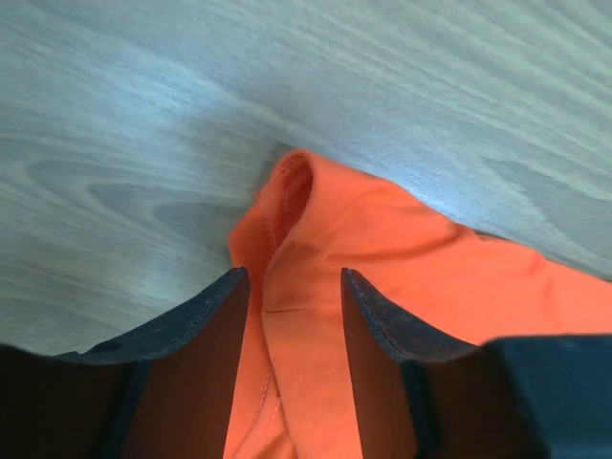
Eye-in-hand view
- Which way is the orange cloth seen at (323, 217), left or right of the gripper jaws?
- right
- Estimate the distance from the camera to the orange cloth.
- around 6.4 inches
